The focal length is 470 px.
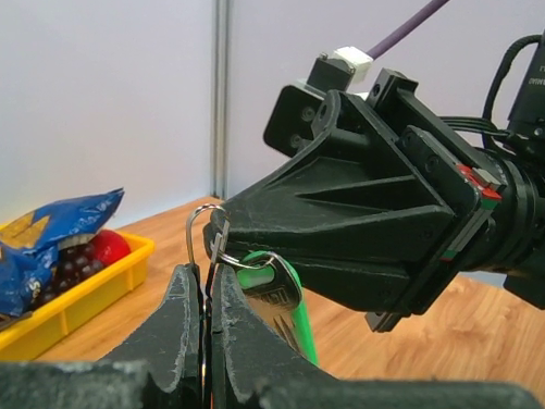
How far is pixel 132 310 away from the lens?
2.004 feet

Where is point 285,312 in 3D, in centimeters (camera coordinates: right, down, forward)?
(0.4, 3.6, 15.5)

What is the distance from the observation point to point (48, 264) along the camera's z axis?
0.540 m

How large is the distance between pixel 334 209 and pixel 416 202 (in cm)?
3.0

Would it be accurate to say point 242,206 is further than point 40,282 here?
No

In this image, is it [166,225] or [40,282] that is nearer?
[40,282]

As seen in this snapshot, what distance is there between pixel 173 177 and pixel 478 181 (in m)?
0.867

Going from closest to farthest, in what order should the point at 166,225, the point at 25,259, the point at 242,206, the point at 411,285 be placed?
the point at 242,206, the point at 411,285, the point at 25,259, the point at 166,225

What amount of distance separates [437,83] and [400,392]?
825mm

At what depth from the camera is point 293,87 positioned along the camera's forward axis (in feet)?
0.909

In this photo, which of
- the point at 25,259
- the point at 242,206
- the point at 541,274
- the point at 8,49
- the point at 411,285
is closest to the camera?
the point at 242,206

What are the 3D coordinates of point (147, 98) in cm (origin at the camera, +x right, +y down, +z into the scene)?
(-24.0, -20.2, 88.1)

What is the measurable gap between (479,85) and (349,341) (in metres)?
0.444

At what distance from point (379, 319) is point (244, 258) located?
0.079m

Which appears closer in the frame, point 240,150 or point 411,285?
point 411,285

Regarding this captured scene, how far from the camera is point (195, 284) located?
0.121 metres

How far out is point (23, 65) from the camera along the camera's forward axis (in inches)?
26.30

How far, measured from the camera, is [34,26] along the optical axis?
671mm

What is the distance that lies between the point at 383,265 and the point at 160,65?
32.02 inches

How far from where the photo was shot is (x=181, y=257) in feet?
2.512

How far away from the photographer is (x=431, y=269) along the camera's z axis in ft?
0.588

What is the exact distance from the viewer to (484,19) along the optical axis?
28.98 inches

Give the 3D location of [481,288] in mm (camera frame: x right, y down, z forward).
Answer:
(307, 126, 739)
